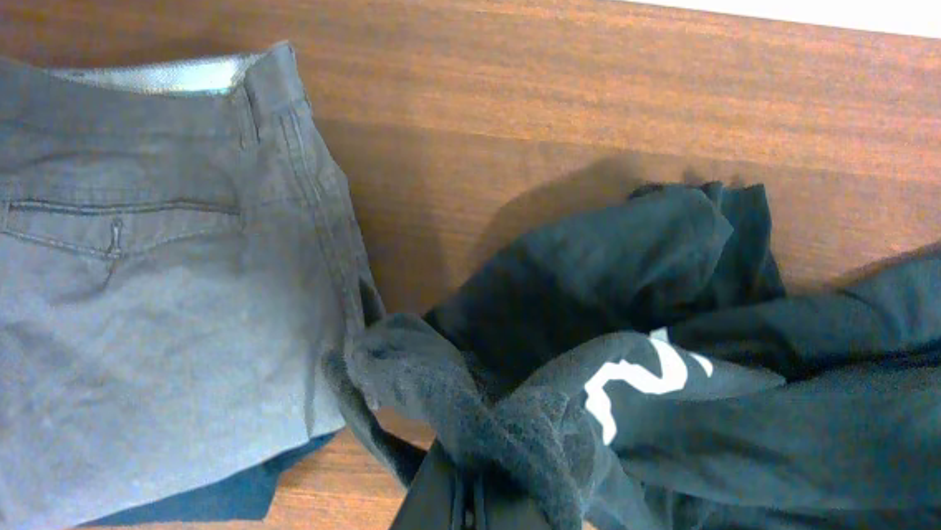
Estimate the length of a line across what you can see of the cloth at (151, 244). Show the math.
Real size: about 27.6 cm
Edges: (142, 67), (165, 496)
Size in pixels = sqrt((165 - 142)^2 + (496 - 67)^2) = 430 px
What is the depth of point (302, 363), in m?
0.30
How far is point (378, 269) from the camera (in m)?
0.41
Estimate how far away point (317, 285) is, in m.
0.32
